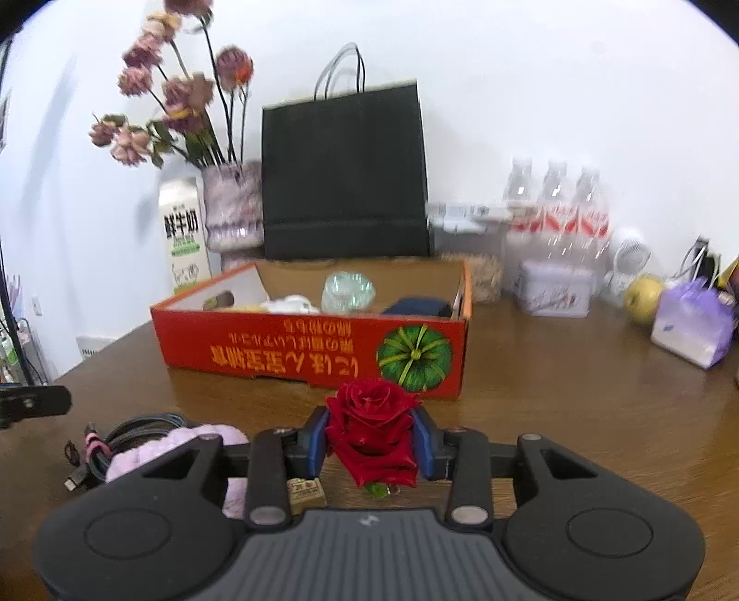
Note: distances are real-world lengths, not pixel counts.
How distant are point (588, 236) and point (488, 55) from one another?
350mm

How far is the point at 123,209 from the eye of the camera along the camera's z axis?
0.678 m

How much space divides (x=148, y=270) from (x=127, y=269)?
94 mm

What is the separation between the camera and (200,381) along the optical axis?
12.43 inches

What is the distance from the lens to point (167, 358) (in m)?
0.342

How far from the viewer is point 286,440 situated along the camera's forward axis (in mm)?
94

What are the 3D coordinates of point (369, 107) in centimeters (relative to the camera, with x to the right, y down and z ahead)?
(-0.3, -31.3, 40.3)

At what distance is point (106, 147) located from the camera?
0.617 metres

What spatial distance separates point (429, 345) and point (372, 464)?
14.8cm

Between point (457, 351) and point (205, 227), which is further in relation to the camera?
point (205, 227)

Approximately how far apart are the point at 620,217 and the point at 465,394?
1.580 ft

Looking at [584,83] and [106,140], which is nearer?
[584,83]

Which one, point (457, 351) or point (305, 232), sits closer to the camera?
point (457, 351)

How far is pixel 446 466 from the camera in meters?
0.091

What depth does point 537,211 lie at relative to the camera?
17.36 inches

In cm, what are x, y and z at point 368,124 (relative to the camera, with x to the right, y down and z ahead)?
(-0.4, -28.9, 41.3)

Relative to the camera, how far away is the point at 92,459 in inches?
6.86
